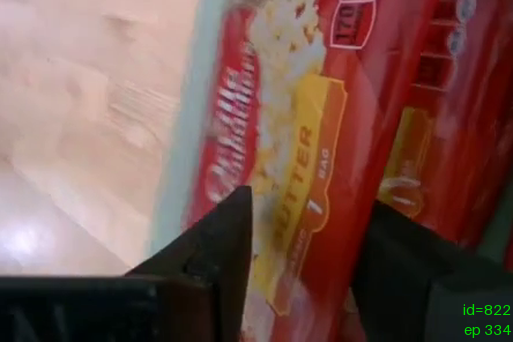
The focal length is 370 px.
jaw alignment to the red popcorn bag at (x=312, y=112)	right 0.00 m / up 0.03 m
